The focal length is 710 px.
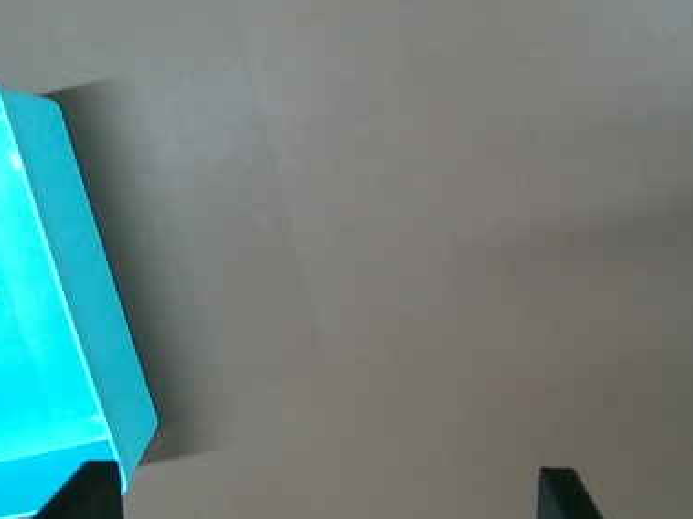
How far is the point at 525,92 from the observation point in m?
0.559

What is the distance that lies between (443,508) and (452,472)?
0.120ft

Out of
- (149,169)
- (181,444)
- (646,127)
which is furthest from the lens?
(181,444)

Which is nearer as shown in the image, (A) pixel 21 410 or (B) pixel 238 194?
(B) pixel 238 194

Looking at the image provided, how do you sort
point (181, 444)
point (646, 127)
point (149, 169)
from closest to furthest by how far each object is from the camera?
point (646, 127) → point (149, 169) → point (181, 444)

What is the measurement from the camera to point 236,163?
0.592 m

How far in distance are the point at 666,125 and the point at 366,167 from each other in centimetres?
24.4

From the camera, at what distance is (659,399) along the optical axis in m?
0.601

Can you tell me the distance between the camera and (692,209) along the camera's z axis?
0.566 metres

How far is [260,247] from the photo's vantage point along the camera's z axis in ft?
1.983

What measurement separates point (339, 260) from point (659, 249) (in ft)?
0.873

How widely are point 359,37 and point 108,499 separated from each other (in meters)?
0.475

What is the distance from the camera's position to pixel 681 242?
1.878ft

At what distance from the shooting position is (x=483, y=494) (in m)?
0.633

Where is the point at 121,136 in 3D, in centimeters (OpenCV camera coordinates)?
(-18.7, -10.3, 59.5)

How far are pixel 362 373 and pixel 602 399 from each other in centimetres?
20.8

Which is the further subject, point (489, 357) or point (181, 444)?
point (181, 444)

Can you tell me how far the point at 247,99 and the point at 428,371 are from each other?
276 millimetres

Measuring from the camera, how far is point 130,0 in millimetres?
572

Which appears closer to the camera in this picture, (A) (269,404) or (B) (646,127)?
(B) (646,127)

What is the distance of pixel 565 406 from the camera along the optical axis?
1.999ft

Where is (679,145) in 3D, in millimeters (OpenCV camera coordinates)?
(269, -92, 557)

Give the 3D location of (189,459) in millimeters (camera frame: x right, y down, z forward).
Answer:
(-141, 180, 650)
